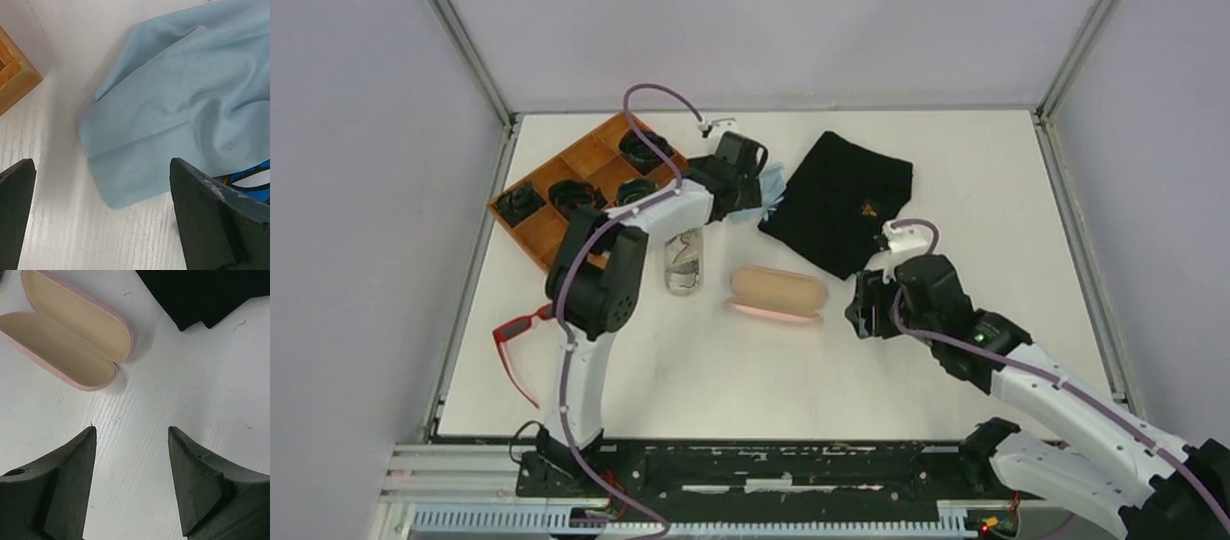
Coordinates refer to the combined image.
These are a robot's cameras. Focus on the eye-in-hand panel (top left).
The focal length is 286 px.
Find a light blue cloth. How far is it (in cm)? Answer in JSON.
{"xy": [195, 100], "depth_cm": 17.1}
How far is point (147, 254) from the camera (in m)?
0.181
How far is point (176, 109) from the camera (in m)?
0.172
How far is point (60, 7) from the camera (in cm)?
17.0
